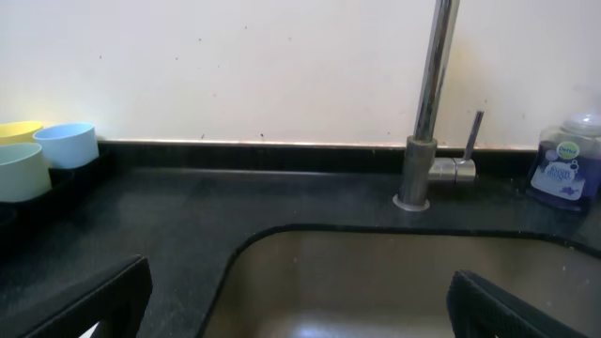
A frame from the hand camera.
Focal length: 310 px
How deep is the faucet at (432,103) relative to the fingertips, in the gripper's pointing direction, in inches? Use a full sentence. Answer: The gripper's remaining advance to be level with the faucet at (432,103) is 12.7 inches.
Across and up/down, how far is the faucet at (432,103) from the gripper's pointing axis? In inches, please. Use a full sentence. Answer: To line the gripper up with the faucet at (432,103) in its own frame, it should move 6.5 inches right and 1.3 inches down.
